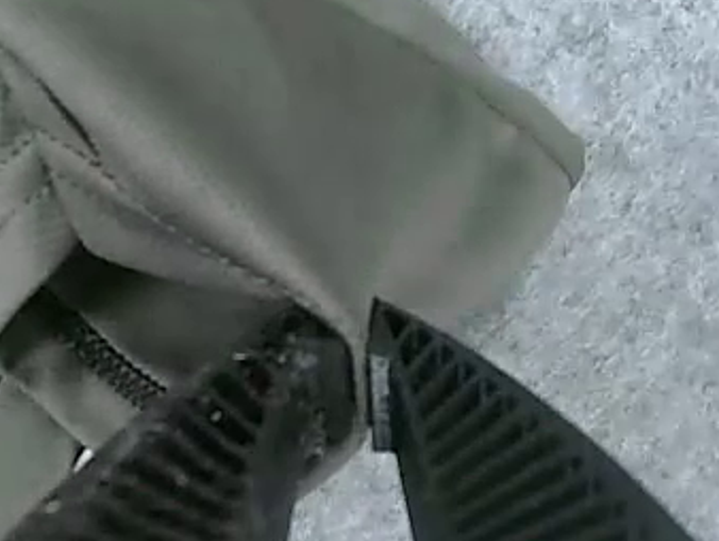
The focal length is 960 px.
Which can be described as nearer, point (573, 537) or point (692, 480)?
point (573, 537)

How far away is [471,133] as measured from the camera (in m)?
0.199

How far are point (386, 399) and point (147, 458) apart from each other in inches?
1.33

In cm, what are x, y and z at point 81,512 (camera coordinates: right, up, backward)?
(-2.6, -2.2, -9.5)

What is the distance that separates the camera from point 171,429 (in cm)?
10.7

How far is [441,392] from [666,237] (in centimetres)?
15.4

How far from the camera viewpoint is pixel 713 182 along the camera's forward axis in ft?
0.820

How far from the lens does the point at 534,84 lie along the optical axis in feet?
0.759

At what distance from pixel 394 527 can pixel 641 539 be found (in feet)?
0.515

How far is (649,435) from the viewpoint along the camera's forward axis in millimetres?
259

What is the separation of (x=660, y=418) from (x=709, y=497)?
2.9cm

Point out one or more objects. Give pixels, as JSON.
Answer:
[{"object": "sleeve", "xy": [381, 162]}]

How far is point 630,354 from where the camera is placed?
253mm

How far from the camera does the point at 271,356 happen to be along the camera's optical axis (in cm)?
12.3

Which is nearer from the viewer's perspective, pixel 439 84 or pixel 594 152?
pixel 439 84

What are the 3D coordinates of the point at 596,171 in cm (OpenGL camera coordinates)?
(6.0, 2.5, -24.0)

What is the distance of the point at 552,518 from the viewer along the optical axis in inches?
3.72
